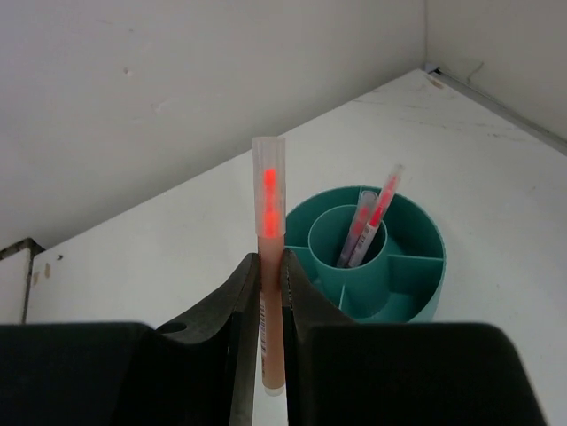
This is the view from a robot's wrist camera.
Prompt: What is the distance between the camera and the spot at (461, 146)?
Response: around 18.0 inches

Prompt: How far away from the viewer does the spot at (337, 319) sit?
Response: around 3.1 inches

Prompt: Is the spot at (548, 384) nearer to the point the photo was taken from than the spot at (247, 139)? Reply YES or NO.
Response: YES

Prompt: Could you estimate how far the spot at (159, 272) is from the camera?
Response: around 17.9 inches

